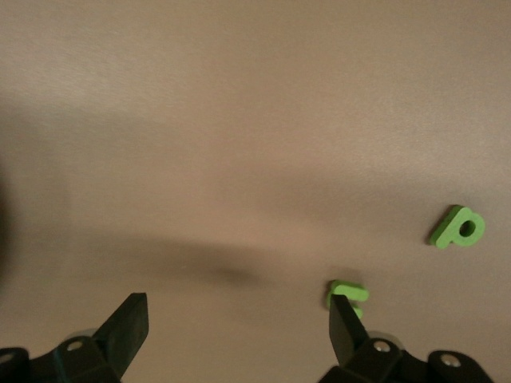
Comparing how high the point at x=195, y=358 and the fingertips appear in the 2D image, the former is lower.
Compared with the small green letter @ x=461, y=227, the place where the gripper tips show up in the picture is lower.
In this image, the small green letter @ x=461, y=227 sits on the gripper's right.
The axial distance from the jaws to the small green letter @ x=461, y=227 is 0.048 m.
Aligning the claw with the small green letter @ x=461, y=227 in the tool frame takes 0.149 m right and 0.036 m up.
